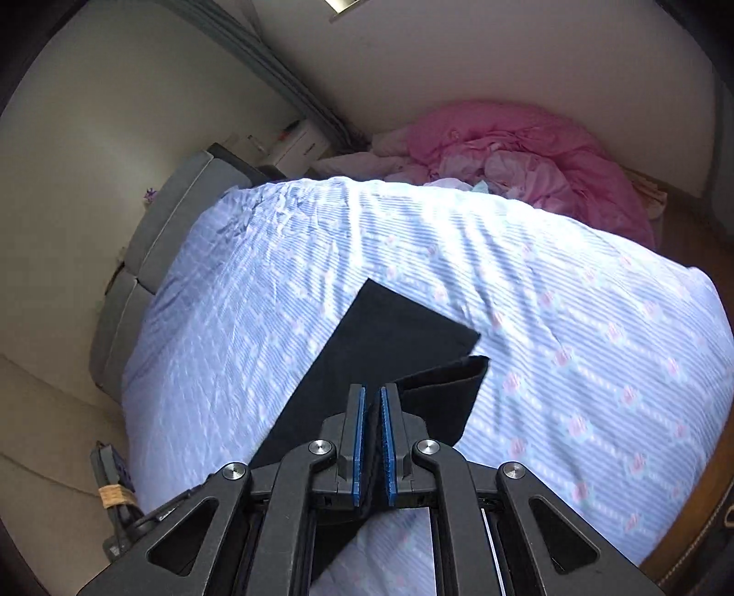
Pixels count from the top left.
<question>If I'm looking through this camera, how far away is the spot at (563, 404), in centimetres? Format: JSON</question>
<answer>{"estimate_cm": 21.8}</answer>
<question>Depth-wise, the sheet near (574, 330) or the grey sofa near (152, 257): which comes first? Format: JSON</question>
<answer>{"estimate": "sheet"}</answer>
<question>Find which of the spot at (258, 132) and the pants near (390, 349) lies farther from the camera. Format: JSON</question>
<answer>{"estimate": "spot at (258, 132)"}</answer>
<question>The spot at (479, 429) nearer to the lens than the spot at (377, 289)? Format: JSON</question>
<answer>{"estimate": true}</answer>
<question>Between the spot at (385, 207) and the spot at (481, 146), what's closest to the camera? Format: JSON</question>
<answer>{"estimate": "spot at (385, 207)"}</answer>
